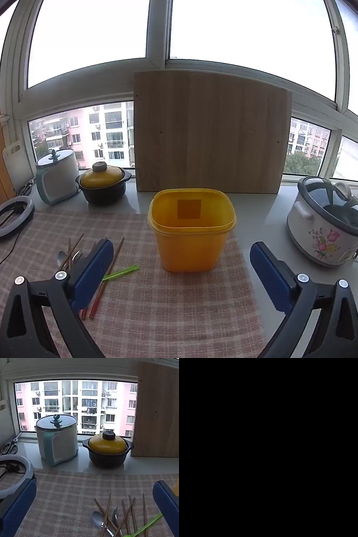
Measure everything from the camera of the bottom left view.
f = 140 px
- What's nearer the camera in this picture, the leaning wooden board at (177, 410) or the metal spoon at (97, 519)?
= metal spoon
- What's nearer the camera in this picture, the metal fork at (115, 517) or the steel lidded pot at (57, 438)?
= metal fork
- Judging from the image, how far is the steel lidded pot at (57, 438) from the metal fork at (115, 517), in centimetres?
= 32.5
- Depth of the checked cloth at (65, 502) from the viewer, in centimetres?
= 38.6
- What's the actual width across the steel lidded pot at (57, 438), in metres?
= 0.157
